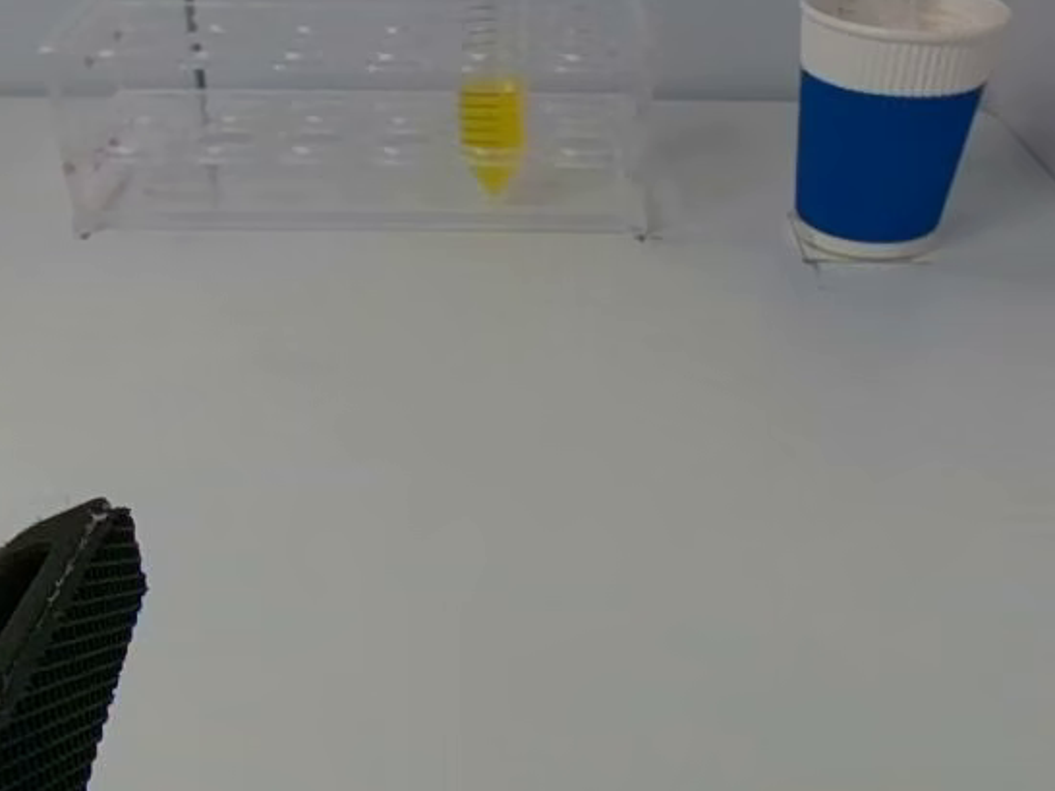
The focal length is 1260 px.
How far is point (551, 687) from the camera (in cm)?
30.9
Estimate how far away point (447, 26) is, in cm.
63.9
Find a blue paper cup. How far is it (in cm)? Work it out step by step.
Pixel: (899, 39)
Edge pixels: (799, 116), (969, 123)
Apparent size = √((969 - 799)² + (123 - 116)²) = 170 px
Physical size ≈ 6.2 cm
Distance = focal length · physical size / apparent size = 1260 · 6.2 / 170 = 46.0 cm
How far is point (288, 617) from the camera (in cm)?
32.8
